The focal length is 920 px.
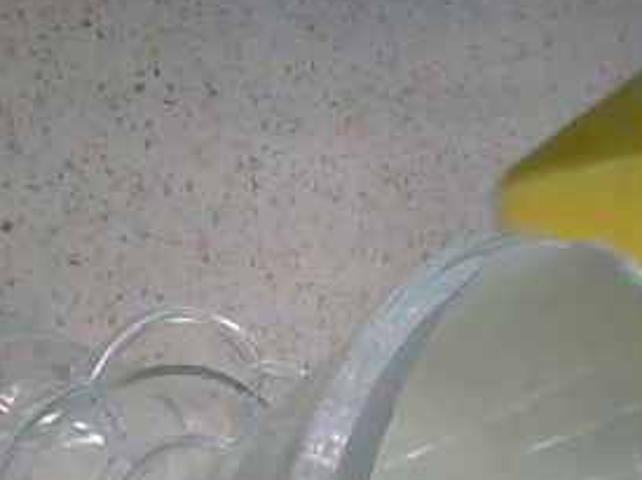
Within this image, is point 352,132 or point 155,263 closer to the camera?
point 155,263

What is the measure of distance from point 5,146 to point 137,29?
0.068 metres

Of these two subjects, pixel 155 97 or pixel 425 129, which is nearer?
pixel 155 97

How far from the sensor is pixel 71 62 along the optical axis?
0.930 ft

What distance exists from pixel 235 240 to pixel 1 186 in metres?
0.093

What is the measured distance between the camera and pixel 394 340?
0.100 metres

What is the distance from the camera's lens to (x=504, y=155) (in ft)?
1.539

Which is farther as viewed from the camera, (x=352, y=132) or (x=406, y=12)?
(x=406, y=12)

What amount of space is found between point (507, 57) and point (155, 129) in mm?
233

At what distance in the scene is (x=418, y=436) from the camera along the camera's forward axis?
0.523ft

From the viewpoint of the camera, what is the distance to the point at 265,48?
351mm

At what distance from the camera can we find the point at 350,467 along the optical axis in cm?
9.0

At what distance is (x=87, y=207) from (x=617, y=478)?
0.180 meters

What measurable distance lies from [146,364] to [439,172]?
18.9cm

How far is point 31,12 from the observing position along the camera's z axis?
276mm

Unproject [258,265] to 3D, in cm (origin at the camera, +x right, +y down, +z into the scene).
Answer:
(-2.3, 1.0, 33.3)

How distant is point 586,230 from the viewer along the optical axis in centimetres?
15.8

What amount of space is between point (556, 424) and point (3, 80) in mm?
187

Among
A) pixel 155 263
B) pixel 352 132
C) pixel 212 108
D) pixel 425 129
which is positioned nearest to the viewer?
pixel 155 263

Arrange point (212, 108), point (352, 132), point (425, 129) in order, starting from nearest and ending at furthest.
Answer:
point (212, 108) → point (352, 132) → point (425, 129)

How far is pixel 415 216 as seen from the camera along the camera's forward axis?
0.408m

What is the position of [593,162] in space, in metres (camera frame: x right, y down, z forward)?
(0.041, -0.011, 0.150)

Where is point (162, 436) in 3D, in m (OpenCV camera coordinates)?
(-0.050, 0.063, 0.284)
